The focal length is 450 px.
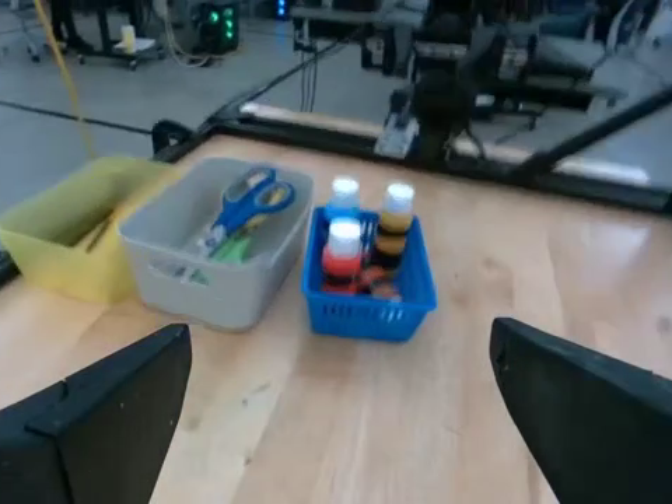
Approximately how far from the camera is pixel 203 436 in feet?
1.049

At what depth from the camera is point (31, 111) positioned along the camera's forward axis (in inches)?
113.90

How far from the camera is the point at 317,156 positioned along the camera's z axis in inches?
29.54

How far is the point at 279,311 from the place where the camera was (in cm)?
43.8

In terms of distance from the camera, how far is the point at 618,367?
0.082 m

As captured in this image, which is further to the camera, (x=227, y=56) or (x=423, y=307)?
(x=227, y=56)

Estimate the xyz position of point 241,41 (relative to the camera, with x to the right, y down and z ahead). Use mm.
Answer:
(-1018, -2258, 4787)

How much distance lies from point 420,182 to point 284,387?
44.0cm

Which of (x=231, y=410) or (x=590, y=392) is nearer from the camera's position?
(x=590, y=392)

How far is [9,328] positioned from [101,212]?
0.189 metres

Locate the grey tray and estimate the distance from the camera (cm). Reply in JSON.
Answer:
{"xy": [202, 286], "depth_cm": 37.7}

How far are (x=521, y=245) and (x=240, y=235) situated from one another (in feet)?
1.153

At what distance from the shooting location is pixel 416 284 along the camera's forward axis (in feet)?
1.418

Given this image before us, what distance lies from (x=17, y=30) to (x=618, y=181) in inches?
216.40

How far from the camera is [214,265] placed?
0.357 metres

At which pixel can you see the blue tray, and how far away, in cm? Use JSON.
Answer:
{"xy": [370, 321], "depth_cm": 39.6}

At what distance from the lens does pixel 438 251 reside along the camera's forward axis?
55.8cm

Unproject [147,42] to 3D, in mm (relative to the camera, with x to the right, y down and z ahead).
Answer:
(-1653, -1838, 3841)

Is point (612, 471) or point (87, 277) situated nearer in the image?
point (612, 471)
